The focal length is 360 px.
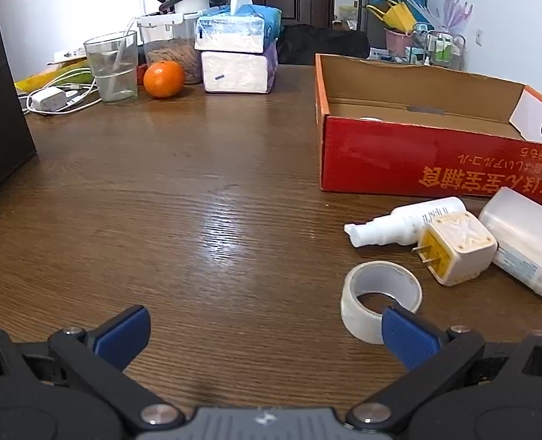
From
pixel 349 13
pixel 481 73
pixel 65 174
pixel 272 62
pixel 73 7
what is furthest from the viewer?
pixel 349 13

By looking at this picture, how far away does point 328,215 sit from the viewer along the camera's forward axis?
11.47 inches

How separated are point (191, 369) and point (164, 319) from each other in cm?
4.0

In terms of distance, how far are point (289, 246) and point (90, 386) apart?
0.675 ft

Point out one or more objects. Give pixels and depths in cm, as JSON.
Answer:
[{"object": "tape roll", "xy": [382, 287], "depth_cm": 22.2}]

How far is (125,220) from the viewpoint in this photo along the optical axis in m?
0.288

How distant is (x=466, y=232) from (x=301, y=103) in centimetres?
32.7

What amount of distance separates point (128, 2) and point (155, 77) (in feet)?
8.353

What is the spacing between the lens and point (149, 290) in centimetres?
23.0

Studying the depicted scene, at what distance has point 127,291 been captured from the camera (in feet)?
0.751

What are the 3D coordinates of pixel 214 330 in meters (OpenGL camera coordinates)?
(-0.033, -0.065, -0.207)

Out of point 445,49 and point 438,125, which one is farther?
point 445,49

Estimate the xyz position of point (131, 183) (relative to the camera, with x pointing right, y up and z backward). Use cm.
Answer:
(-13.5, 3.5, -33.3)

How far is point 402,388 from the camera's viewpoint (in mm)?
67

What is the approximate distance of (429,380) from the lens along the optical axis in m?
0.069

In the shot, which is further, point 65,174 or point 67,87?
point 67,87

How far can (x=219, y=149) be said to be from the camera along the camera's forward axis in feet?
1.248

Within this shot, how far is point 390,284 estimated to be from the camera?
21.7cm
